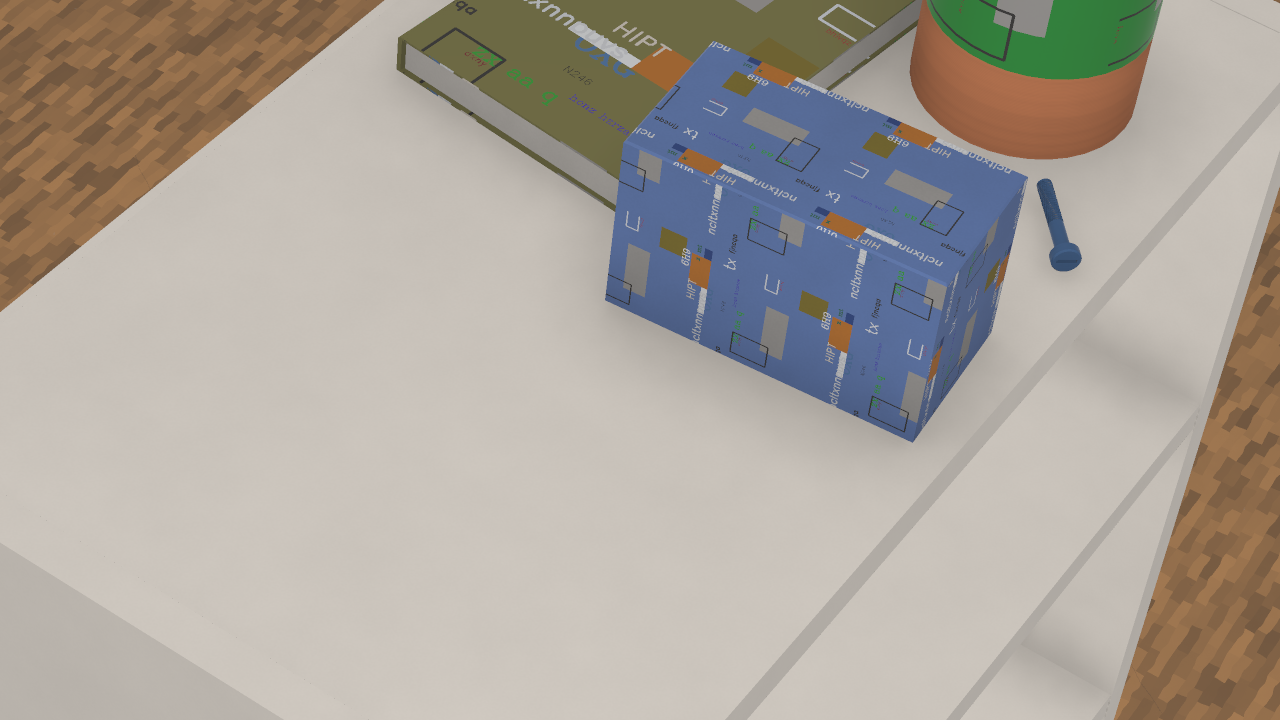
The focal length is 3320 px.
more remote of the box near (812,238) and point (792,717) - point (792,717)
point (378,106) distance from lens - 4 ft
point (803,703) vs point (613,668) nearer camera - point (613,668)
